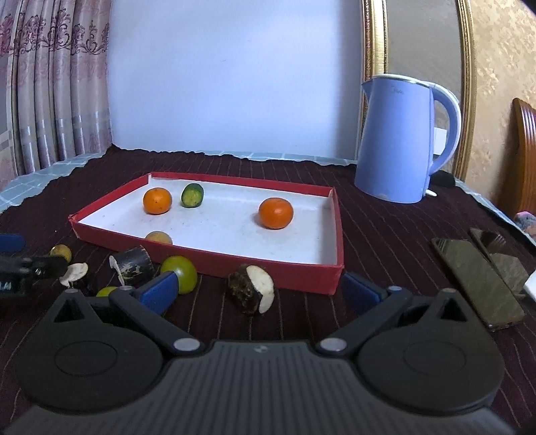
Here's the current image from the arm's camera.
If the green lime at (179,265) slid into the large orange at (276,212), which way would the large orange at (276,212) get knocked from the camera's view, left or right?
Right

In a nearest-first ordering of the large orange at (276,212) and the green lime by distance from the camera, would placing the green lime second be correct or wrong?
Wrong

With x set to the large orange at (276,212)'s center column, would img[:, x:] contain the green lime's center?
No

